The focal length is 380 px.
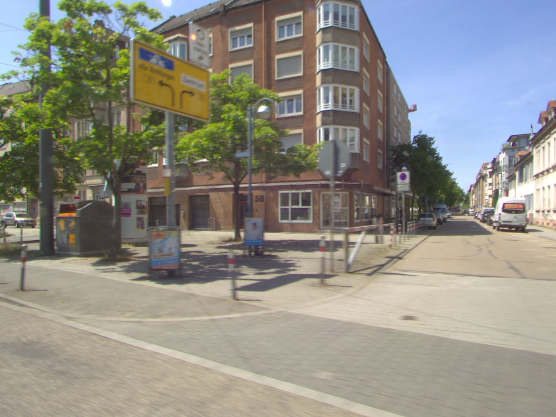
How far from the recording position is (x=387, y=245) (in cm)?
1647

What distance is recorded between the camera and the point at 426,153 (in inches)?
1412

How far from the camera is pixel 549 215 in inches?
1245

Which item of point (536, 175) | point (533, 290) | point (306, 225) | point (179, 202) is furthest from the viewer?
point (536, 175)

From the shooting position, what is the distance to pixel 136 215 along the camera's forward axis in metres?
16.0

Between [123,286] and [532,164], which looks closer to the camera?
[123,286]

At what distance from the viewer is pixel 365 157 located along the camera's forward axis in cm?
3189

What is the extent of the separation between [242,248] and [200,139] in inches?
170

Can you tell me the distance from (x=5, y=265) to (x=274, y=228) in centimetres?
1887

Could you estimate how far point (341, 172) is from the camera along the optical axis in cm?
944

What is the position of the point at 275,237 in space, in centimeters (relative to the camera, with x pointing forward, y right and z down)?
(2158, -13, 160)

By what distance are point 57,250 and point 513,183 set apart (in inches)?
2257

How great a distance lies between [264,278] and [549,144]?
112 ft

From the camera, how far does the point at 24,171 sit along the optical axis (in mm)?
13813

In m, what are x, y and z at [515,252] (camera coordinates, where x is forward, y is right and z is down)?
(13.89, 8.82, 1.58)

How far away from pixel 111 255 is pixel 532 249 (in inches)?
619

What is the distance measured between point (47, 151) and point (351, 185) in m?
17.3

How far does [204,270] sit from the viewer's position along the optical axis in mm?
9812

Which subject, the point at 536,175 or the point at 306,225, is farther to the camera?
the point at 536,175

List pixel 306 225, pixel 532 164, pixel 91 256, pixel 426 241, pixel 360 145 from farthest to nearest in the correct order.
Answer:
pixel 532 164
pixel 360 145
pixel 306 225
pixel 426 241
pixel 91 256

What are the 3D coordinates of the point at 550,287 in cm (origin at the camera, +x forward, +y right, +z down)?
(749, 549, 153)

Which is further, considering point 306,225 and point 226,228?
point 226,228

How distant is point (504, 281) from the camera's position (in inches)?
324
